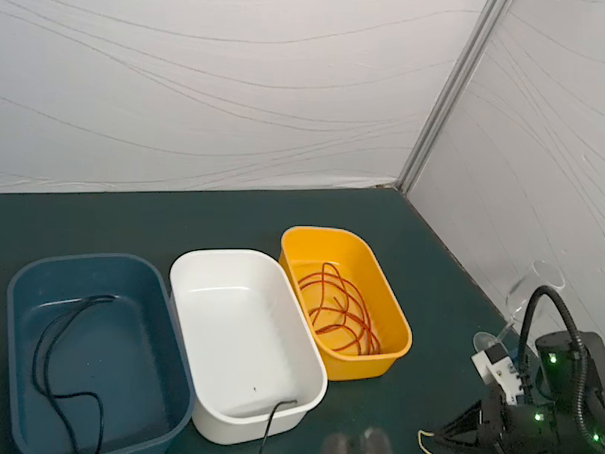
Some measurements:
Input: Identify whichever of the spot at pixel (x=478, y=428) and the spot at pixel (x=271, y=314) lies farther from the camera.
Output: the spot at pixel (x=271, y=314)
Input: I'd like the distance from the camera to the spot at pixel (x=349, y=149). [centimeters]
Output: 106.2 cm
Input: In this image, which is closer: the spot at pixel (x=25, y=452) or the spot at pixel (x=357, y=326)?
Output: the spot at pixel (x=25, y=452)
Input: Depth of the red coil near (x=339, y=314) from the viewer, in centimeters?
Output: 81.4 cm
Input: distance from camera to the spot at pixel (x=378, y=390), in centimeters?
Output: 73.3 cm
Input: Report the depth value at the spot at pixel (x=76, y=245). [centimeters]
Output: 74.9 cm
